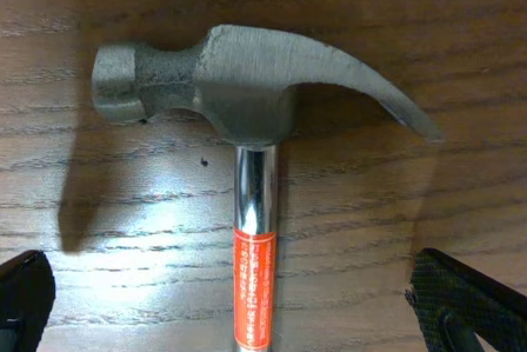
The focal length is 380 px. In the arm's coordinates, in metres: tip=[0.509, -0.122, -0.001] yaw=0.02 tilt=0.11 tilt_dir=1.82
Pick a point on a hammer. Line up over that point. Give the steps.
Hammer: pixel (252, 90)
Spot straight below the gripper: (224, 261)
Gap right in the image ≈ 0.006 m
Gap up in the image ≈ 0.049 m
Image right, in the arm's axes = (cos(yaw), sin(yaw)) = (cos(0.02), sin(0.02)) = (1.000, 0.020)
Image up, in the arm's axes = (-sin(yaw), cos(yaw)) = (-0.020, 1.000)
Move = gap right × image right + gap up × image up = 0.006 × (1.000, 0.020) + 0.049 × (-0.020, 1.000) = (0.005, 0.049) m
Goal = tip + move = (0.509, -0.122) + (0.005, 0.049) = (0.514, -0.073) m
Length of the move = √(0.005² + 0.049²) = 0.049 m
Lined up before moving (within 0.02 m)? 0.049 ≥ 0.02, so no
